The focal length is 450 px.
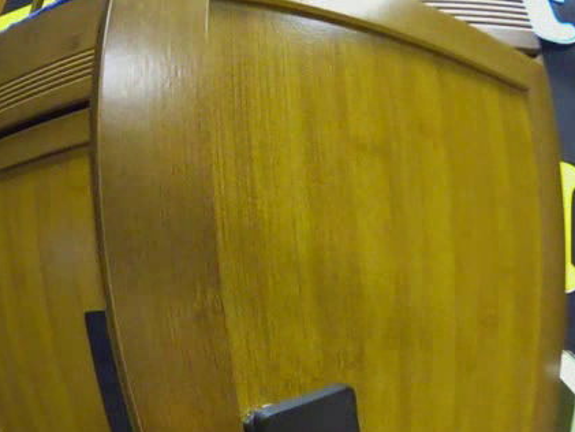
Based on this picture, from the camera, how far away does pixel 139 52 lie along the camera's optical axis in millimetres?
117

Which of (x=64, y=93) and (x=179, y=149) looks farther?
(x=64, y=93)

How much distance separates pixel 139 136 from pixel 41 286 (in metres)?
0.27

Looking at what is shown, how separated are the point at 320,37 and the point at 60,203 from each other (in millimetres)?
249

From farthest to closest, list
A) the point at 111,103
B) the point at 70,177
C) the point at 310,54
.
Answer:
the point at 70,177, the point at 310,54, the point at 111,103

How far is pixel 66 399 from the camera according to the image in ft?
1.01

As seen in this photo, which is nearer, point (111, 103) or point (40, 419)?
point (111, 103)

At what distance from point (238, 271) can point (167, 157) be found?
0.04m

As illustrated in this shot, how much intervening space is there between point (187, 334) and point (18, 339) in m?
0.30

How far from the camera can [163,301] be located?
11.4 cm

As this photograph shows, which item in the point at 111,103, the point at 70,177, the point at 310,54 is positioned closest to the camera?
the point at 111,103

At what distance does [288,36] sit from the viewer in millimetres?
154

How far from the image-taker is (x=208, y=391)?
115mm

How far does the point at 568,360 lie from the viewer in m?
0.44

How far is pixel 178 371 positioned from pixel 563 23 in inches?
45.12

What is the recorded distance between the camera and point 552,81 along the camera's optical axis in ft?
2.67

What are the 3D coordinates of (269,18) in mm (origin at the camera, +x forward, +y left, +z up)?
(150, 8, 85)

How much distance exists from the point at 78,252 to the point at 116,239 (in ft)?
0.76

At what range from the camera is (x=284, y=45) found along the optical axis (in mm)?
152

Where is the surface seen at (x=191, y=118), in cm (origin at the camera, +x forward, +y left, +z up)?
(12.6, 2.8, 3.4)

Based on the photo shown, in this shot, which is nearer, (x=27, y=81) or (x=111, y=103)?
(x=111, y=103)

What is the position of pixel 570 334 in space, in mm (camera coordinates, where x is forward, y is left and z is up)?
(801, -638, -269)

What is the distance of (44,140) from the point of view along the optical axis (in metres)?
0.32
